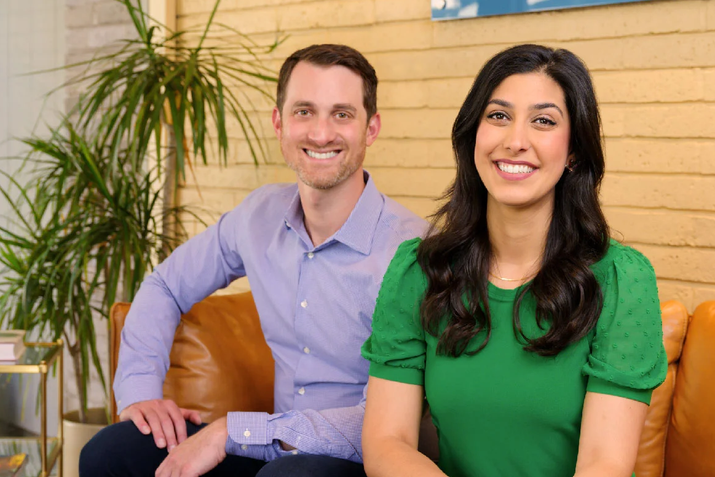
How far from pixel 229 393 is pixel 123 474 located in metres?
0.44

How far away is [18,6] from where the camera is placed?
350cm

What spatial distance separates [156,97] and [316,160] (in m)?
1.12

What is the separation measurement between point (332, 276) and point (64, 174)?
125cm

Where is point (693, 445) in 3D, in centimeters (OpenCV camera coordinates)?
(75, 46, 198)

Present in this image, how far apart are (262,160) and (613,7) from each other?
1499 millimetres

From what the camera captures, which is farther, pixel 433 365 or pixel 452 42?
pixel 452 42

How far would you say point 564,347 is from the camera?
149 cm

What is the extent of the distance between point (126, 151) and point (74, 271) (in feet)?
1.49

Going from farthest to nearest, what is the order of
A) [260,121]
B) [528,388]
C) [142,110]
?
[260,121], [142,110], [528,388]

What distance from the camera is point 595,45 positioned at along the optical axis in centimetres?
255

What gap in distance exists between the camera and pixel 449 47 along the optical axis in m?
2.91

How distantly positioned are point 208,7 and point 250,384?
193 centimetres

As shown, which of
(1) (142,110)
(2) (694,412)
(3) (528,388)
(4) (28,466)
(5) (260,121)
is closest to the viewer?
(3) (528,388)

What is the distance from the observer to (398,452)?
5.05 ft

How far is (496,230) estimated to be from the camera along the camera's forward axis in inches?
65.2

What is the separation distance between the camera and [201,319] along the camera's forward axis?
230 centimetres

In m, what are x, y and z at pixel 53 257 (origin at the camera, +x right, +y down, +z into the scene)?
(-0.94, 0.06, 2.87)

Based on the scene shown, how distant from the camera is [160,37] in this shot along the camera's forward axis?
12.3 feet

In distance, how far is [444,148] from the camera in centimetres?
294

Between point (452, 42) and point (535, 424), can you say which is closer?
point (535, 424)

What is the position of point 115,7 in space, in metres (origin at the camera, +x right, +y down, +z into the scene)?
(-0.95, -0.91, 3.67)

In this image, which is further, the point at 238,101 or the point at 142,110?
the point at 238,101
